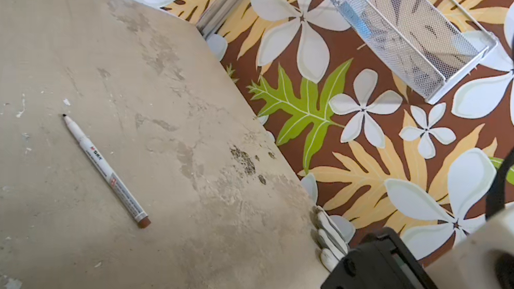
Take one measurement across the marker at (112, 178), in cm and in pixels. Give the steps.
Physical span: about 13.1 cm
Endpoints: (65, 114), (147, 226)
Apparent span = sqrt((147 - 65)^2 + (226 - 114)^2) = 139 px
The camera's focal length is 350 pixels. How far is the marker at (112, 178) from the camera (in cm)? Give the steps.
Depth = focal length * physical span / apparent span = 350 * 13.1 / 139 = 33.0 cm
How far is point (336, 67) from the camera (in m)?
0.736
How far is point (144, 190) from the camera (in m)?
0.372
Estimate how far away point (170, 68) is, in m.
0.571
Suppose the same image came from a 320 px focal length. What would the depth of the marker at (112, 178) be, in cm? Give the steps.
Depth = focal length * physical span / apparent span = 320 * 13.1 / 139 = 30.2 cm
